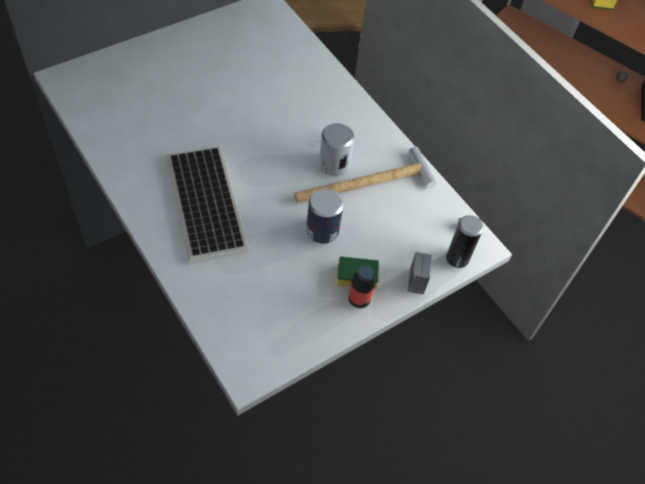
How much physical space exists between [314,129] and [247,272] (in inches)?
17.33

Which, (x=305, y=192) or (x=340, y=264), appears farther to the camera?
(x=305, y=192)

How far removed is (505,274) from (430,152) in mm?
464

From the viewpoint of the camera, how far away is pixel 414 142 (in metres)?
2.545

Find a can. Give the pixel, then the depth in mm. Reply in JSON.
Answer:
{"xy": [464, 241], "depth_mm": 1570}

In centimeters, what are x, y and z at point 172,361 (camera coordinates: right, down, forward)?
(-46.3, 37.0, 233.8)

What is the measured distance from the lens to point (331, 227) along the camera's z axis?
1.617m

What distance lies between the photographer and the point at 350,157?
1748mm

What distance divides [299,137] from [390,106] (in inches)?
32.48

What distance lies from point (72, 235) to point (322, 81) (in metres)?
1.119

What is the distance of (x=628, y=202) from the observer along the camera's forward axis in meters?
2.814

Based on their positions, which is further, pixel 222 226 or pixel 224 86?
pixel 224 86

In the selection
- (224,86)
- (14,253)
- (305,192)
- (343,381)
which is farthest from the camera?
(14,253)

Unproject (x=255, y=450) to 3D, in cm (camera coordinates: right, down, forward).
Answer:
(-19.4, 60.8, 220.3)

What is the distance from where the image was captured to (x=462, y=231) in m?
1.553

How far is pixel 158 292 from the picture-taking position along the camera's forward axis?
2.469 meters

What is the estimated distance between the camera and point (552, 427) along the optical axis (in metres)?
2.311

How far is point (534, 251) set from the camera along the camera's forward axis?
223.2 cm

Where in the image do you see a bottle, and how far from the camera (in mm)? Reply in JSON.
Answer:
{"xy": [362, 287], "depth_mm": 1519}
